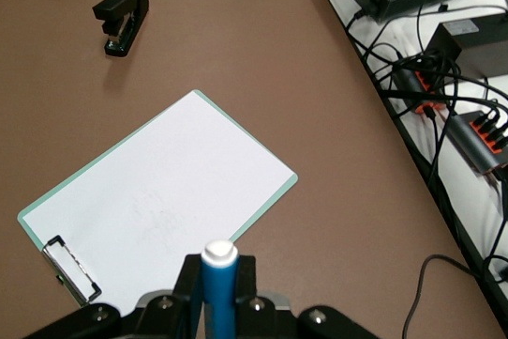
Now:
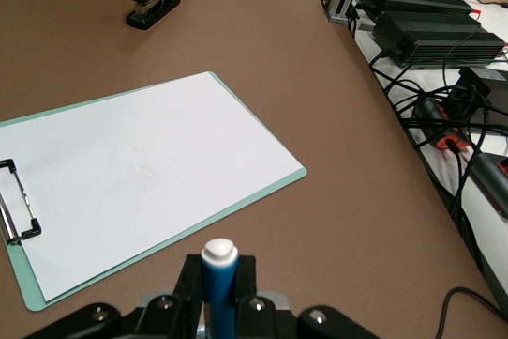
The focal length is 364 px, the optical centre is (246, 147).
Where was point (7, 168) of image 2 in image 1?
[57, 243]
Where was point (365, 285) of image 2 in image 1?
[356, 271]
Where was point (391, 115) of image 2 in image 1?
[370, 89]
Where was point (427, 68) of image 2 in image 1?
[405, 16]
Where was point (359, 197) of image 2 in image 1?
[346, 190]
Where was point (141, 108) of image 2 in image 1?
[144, 151]
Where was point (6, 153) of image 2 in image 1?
[52, 229]
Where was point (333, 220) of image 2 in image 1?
[325, 218]
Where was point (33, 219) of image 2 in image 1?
[92, 283]
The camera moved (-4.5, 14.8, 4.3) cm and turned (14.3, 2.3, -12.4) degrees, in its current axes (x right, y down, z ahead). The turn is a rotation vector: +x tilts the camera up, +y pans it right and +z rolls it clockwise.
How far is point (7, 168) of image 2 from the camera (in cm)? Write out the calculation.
Match in image 1: (57, 243)
Lens distortion: small
With the camera's turn undone = (57, 243) rotated by (-14.3, -2.3, 12.4) degrees = (-9, 300)
Shift in y = 300 - 168 = 132 px
Pixels from centre = 300 - 147 = 153 px
Depth = (focal length × move down - pixels from centre × move ahead) / shift = (364 × 14.8 - 153 × 4.3) / 132 = (5387.2 - 657.9) / 132 = 4729.3 / 132 = 35.8 cm
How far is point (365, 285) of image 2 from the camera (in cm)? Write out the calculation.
Match in image 1: (356, 271)
Lens distortion: small
With the camera's turn undone = (356, 271) rotated by (-14.3, -2.3, 12.4) degrees = (311, 405)
Shift in y = 405 - 285 = 120 px
Pixels from centre = 405 - 147 = 258 px
Depth = (focal length × move down - pixels from centre × move ahead) / shift = (364 × 14.8 - 258 × 4.3) / 120 = (5387.2 - 1109.4) / 120 = 4277.8 / 120 = 35.6 cm
